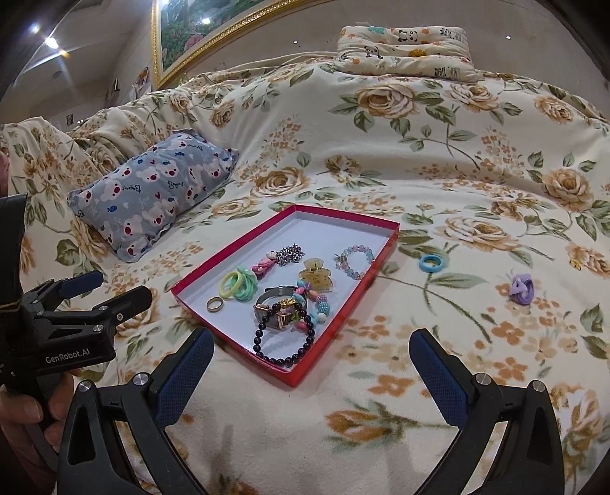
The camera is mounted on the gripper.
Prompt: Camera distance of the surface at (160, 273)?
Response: 0.390 metres.

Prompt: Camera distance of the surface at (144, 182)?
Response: 0.499 metres.

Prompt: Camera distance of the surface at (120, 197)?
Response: 0.448 metres.

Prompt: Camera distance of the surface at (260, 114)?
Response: 0.640 metres.

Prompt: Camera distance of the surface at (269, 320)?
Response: 0.228 metres.

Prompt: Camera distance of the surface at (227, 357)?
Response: 0.199 metres.

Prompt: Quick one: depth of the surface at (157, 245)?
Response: 0.519 metres.

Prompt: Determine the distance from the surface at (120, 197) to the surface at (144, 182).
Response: 0.083 metres.

